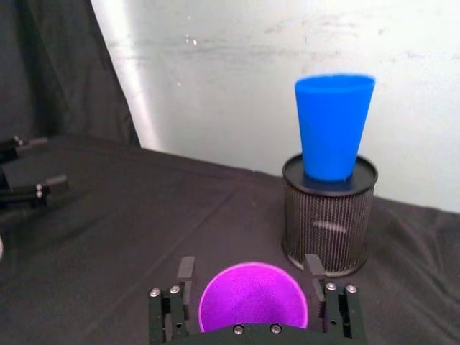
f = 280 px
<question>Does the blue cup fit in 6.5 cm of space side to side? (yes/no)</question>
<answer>yes</answer>
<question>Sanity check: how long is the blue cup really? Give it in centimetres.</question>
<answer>My estimate is 9.7 cm.</answer>
